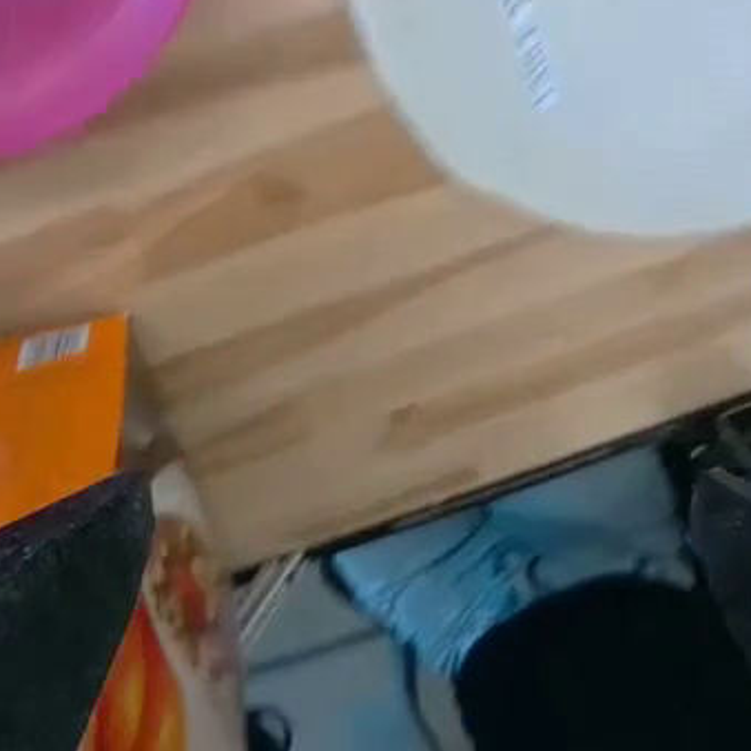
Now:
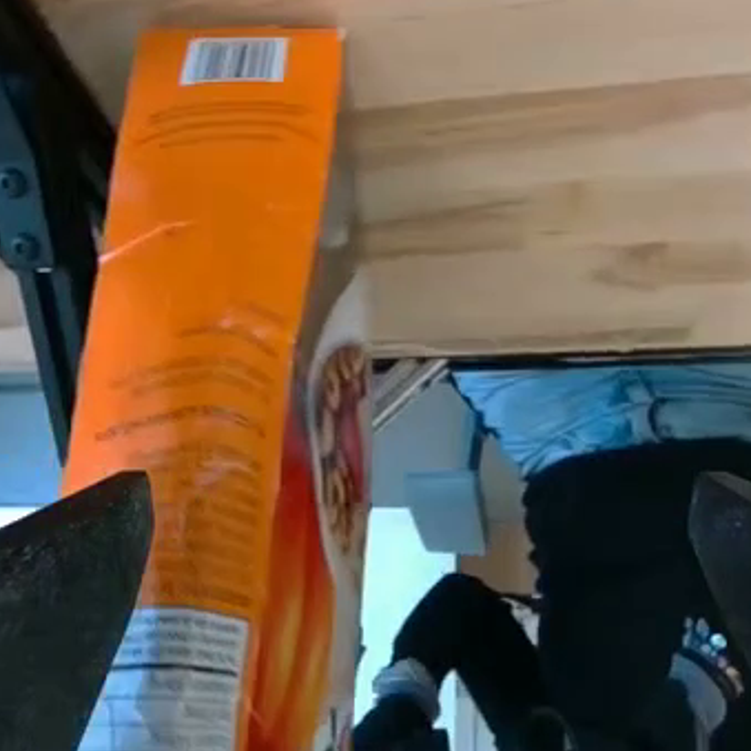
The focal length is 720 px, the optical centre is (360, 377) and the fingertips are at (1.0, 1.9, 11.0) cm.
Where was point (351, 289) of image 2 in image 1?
[167, 475]
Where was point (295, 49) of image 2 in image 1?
[95, 329]
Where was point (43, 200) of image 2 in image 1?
out of view
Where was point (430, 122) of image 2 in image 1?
[207, 359]
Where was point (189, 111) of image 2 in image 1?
[24, 385]
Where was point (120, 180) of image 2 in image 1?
out of view
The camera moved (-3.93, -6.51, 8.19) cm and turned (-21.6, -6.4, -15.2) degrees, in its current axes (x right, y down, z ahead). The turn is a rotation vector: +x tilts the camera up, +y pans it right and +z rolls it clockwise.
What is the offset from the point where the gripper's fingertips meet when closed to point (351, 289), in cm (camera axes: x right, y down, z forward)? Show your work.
Same point in image 1: (167, 475)
Lens distortion: small
Corrected for the turn = (167, 475) rotated by (21.6, 6.4, 15.2) degrees = (264, 159)
Shift in y = 159 - 289 = -130 px
Pixels from centre = 159 - 377 = -218 px
Depth = (focal length × move down - pixels from centre × move ahead) / shift = (720 × (-6.51) - (-218) × 8.19) / (-130) = (-4687.2 - (-1785.42)) / (-130) = -2901.78 / (-130) = 22.3 cm
Right of the camera = (x - centre x) × depth / focal length = (351 - 360) × 22.3 / 720 = -0.3 cm
Down from the camera = (y - centre y) × depth / focal length = (289 - 377) × 22.3 / 720 = -2.7 cm
Offset = (right, down, depth) - fingertips = (-0.3, -2.7, 22.3) - (1.0, 1.9, 11.0) = (-1.3, -4.6, 11.3) cm
Between the fingers? no
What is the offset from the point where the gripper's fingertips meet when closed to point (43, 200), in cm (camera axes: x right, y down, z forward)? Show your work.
Same point in image 1: out of view, so can't triangulate
Depth by eye ≈ 22.3 cm
Right of the camera = (x - centre x) × depth / focal length = (43 - 360) × 22.3 / 720 = -9.8 cm
Down from the camera = (y - centre y) × depth / focal length = (200 - 377) × 22.3 / 720 = -5.5 cm
Offset = (right, down, depth) - fingertips = (-9.8, -5.5, 22.3) - (1.0, 1.9, 11.0) = (-10.8, -7.4, 11.3) cm
Between the fingers? no
